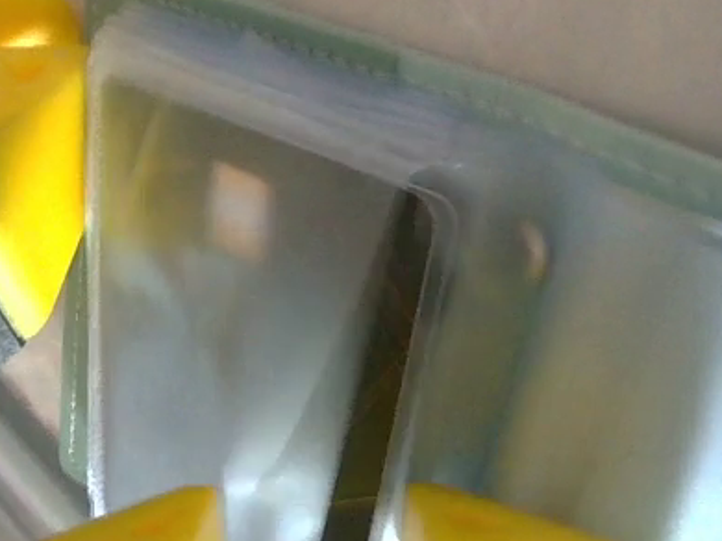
- How far apart, point to point, are the point at column 0, row 243 and the point at column 354, row 484 (metres)? Roughly is fine.
- They're about 0.06 m apart.
- What's the z-distance of the point at column 0, row 243 from the camera (metres)? Roughly is fine.
- Close to 0.09 m.
- Compare the depth of the point at column 637, row 143 and the point at column 354, row 484; which is closer to the camera?
- That would be the point at column 637, row 143.
